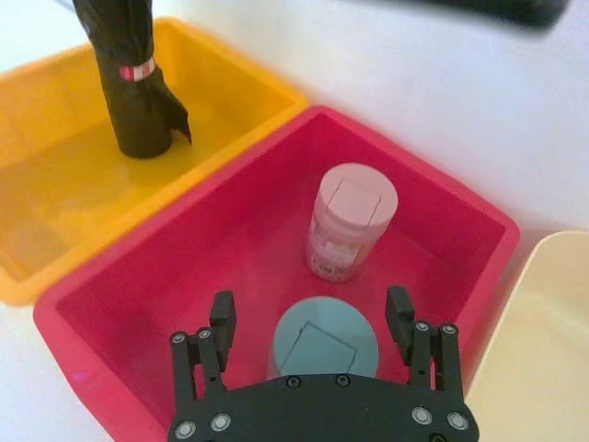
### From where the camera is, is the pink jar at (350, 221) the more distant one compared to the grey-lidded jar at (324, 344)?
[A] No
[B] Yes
B

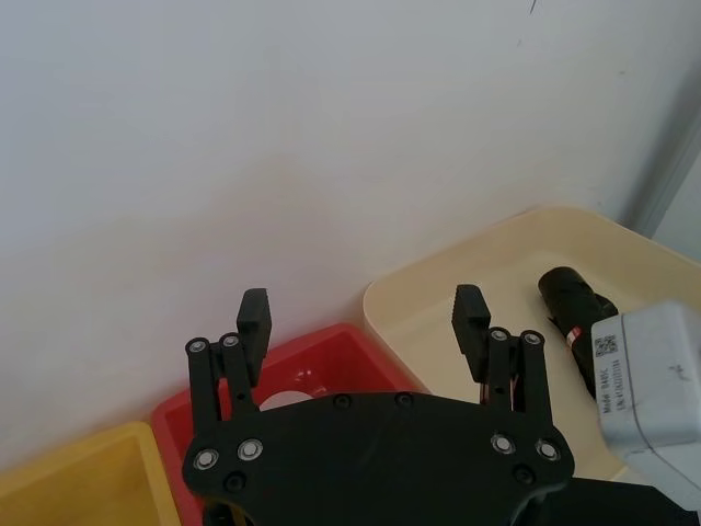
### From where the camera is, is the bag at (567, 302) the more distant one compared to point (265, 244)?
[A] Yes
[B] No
A

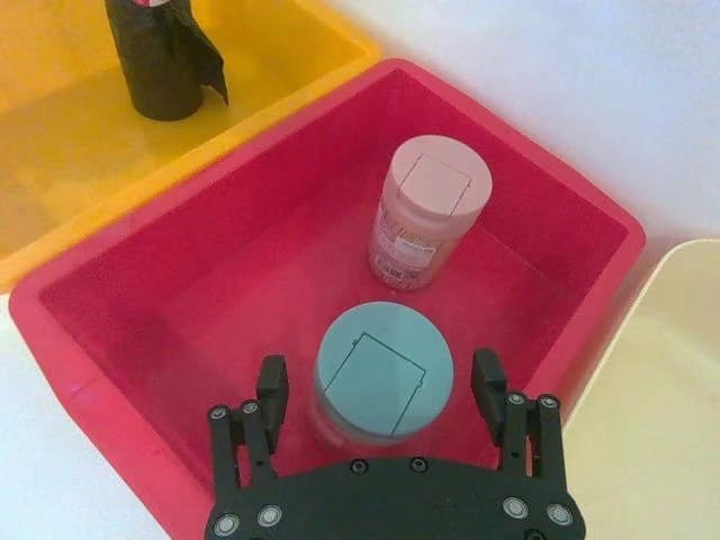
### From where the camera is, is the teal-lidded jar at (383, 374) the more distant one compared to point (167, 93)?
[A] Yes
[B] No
B

